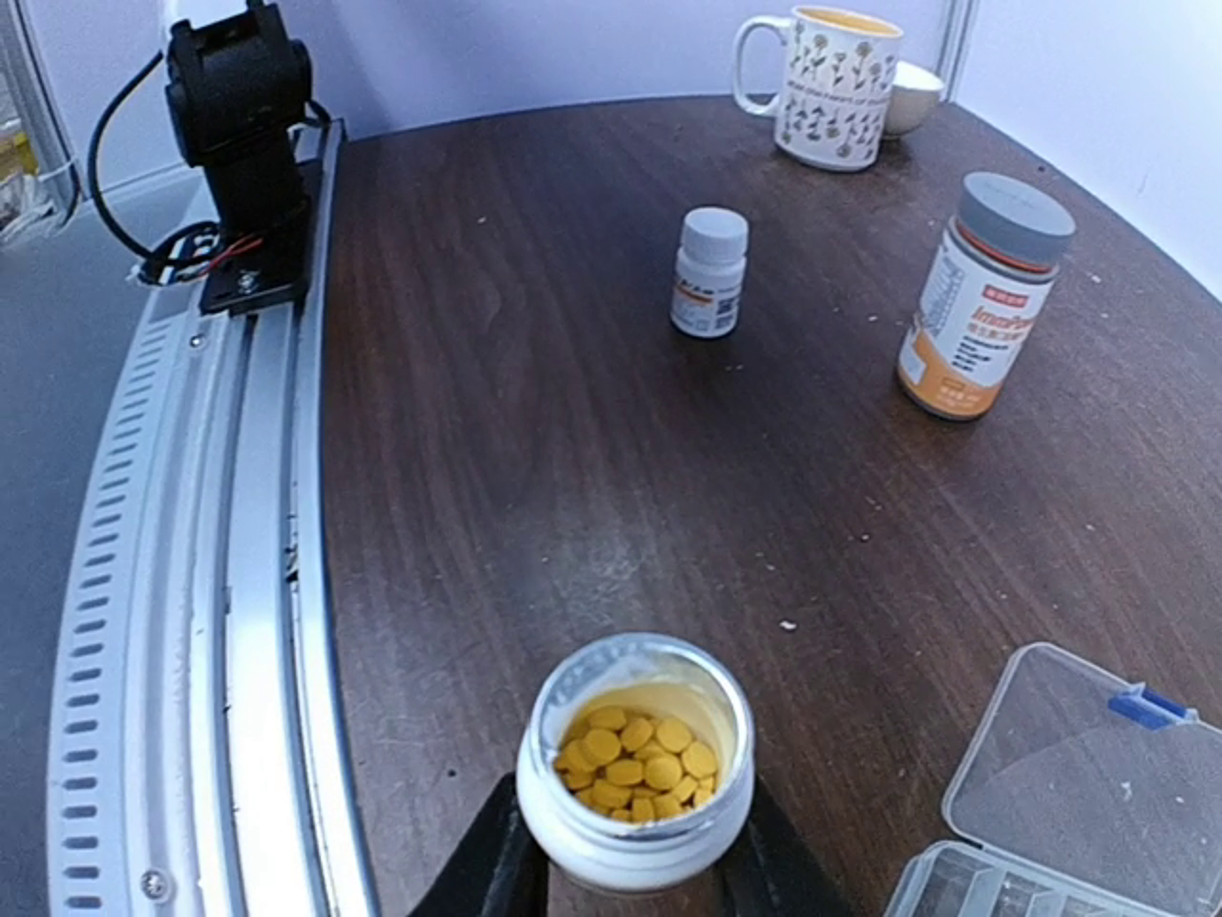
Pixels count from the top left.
Where in 3D space is the white bottle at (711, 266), relative to the camera? Use the camera axes x right, y down, z forward and give the answer in cm.
(4.1, -8.5, 28.5)
Please state where the mug is relative to the camera as three numbers (x, y, z) in cm, using axes x right, y down, z forward.
(15.5, -25.8, 41.7)
